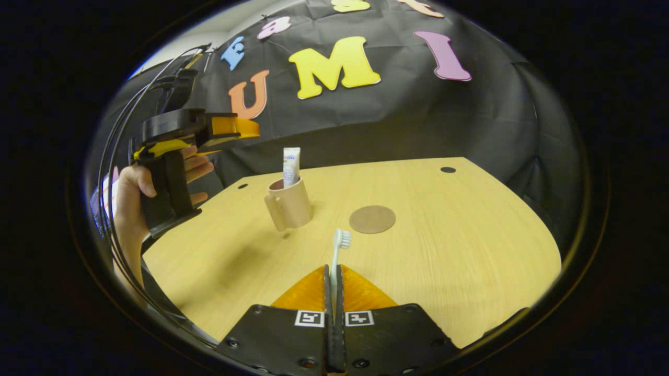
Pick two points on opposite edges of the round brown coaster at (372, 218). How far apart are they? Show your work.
Real span ≈ 8.9 cm
Edge pixels: (349, 219), (395, 219)
Span in pixels = 395 - 349 = 46 px
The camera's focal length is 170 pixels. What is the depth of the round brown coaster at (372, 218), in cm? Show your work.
Distance = focal length × real span / span in pixels = 170 × 8.9 / 46 = 32.9 cm
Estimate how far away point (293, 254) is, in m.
0.256
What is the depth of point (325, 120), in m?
0.648
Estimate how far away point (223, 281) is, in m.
0.202
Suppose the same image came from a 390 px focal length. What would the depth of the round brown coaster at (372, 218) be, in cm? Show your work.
Distance = focal length × real span / span in pixels = 390 × 8.9 / 46 = 75.5 cm
